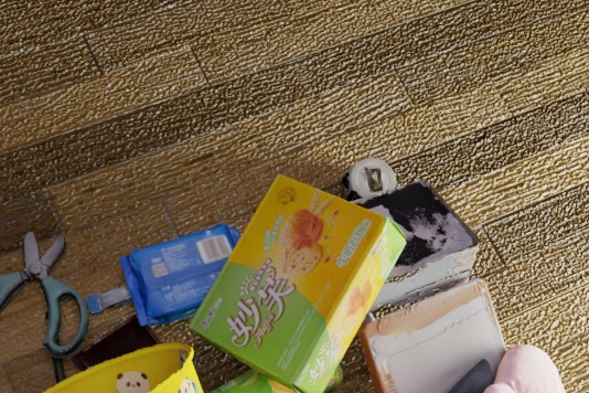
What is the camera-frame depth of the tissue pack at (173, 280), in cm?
119.9
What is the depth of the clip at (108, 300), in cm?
119.2
